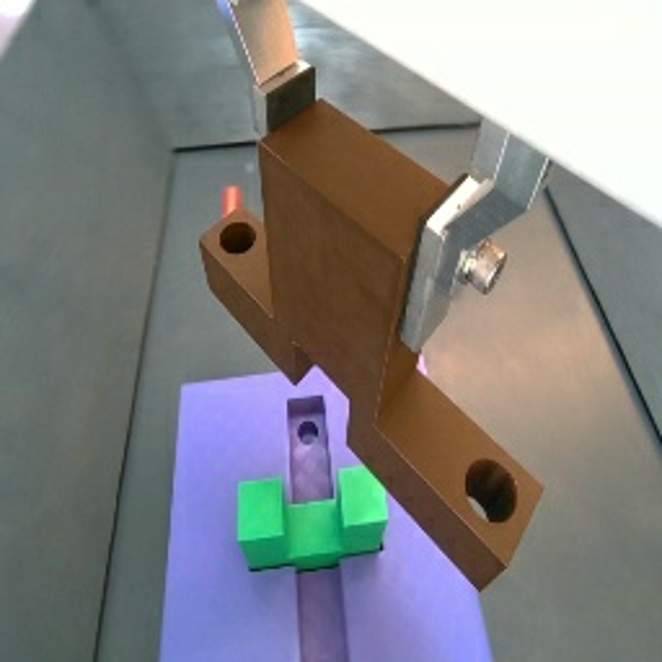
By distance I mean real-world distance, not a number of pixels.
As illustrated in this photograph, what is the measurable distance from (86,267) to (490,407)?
44.7 cm

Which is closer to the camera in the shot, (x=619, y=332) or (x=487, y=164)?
(x=487, y=164)

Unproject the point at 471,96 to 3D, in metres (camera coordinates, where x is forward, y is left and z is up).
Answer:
(0.073, -0.027, 0.032)

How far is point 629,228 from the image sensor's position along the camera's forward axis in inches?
18.59

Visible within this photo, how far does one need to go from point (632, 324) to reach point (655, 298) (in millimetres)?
29

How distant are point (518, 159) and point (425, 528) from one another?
13.5 centimetres

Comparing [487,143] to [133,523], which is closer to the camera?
[487,143]

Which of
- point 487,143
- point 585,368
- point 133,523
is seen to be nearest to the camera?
point 487,143

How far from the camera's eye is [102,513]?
1.195ft

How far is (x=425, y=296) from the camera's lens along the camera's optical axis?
124 millimetres

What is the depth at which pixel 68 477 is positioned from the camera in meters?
0.35

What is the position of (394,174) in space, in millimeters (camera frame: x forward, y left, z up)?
(136, -24, 40)

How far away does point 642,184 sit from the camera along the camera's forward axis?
0.200 ft

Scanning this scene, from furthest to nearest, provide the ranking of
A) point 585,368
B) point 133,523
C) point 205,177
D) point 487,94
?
point 205,177, point 585,368, point 133,523, point 487,94

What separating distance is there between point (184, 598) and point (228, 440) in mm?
97

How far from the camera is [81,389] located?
15.22 inches

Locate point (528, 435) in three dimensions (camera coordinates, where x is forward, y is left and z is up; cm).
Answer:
(40.8, -20.8, -7.7)

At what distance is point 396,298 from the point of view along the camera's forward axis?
0.413 ft

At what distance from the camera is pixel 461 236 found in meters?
0.11

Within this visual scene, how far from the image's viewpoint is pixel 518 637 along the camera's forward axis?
1.080 feet

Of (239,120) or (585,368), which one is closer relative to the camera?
(585,368)

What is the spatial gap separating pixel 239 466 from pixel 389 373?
222 millimetres

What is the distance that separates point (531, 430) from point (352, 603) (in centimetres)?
23.5
